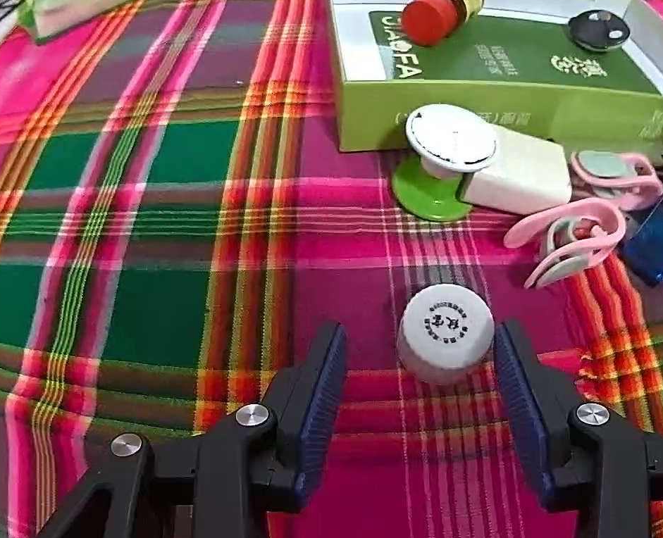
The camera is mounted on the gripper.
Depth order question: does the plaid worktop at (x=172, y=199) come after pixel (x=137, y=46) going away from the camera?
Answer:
no
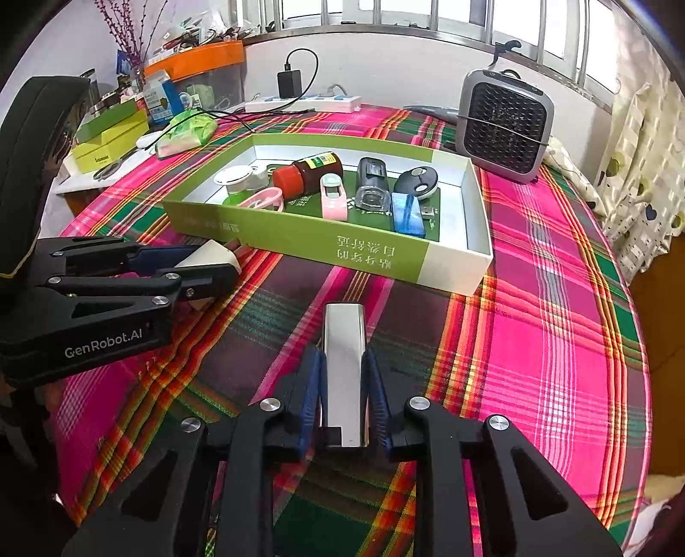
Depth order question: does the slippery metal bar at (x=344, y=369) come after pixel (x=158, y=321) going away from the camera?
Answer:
yes
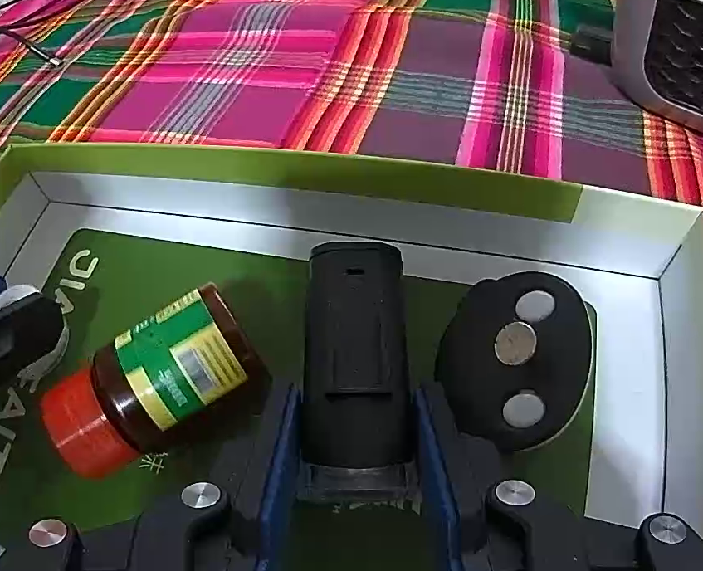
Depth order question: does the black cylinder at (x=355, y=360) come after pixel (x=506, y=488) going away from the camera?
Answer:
yes
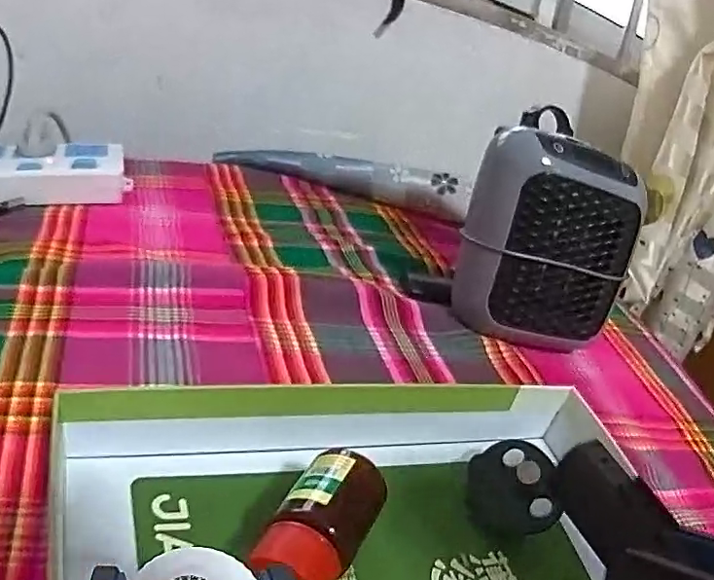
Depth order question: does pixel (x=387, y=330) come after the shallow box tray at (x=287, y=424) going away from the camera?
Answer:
yes
